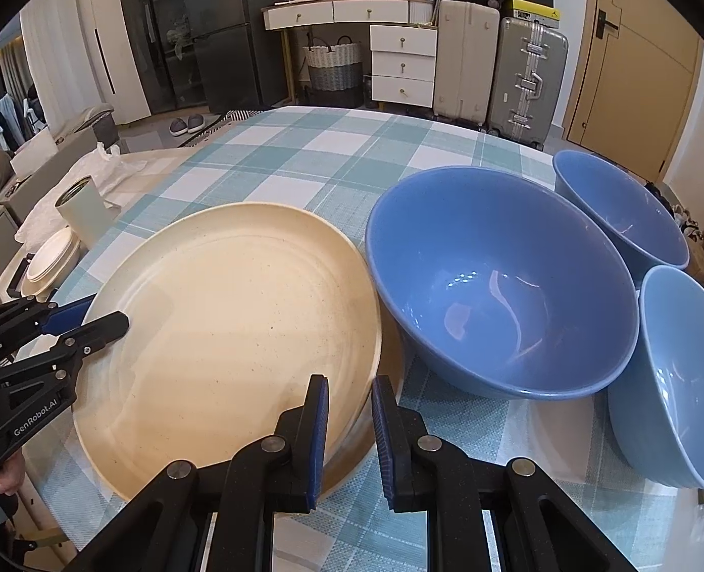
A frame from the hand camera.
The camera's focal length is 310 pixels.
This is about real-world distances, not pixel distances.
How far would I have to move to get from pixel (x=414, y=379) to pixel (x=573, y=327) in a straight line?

My estimate is 12.5 cm.

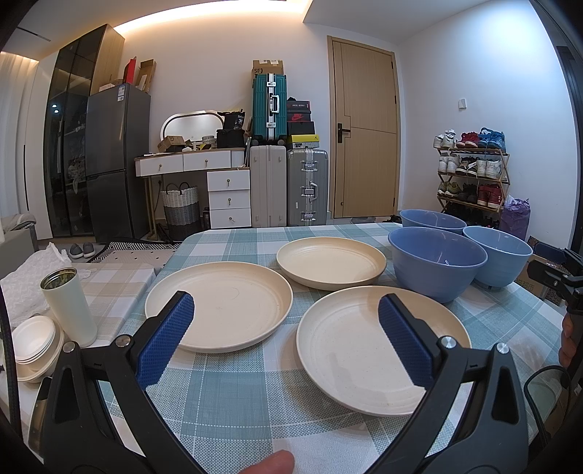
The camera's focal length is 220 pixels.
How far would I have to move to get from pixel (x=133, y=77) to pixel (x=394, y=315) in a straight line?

My estimate is 312.2 cm.

